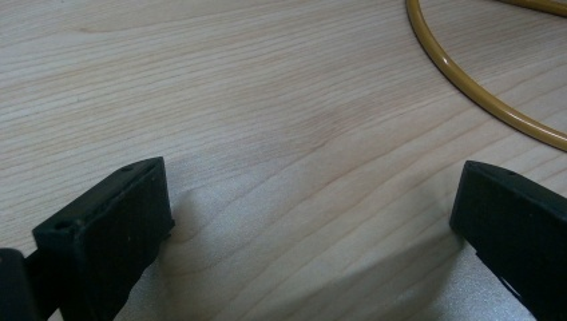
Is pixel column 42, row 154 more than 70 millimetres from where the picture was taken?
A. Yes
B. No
A

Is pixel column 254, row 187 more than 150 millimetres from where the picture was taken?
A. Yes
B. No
B

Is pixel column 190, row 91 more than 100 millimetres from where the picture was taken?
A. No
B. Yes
B

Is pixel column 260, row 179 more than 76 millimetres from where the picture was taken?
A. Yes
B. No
A

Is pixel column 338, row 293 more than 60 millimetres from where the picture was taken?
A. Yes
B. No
A

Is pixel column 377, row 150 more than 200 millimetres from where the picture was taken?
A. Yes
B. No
B

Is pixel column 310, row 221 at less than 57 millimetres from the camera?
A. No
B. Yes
A

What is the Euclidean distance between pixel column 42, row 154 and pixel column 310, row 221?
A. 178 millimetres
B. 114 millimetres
B

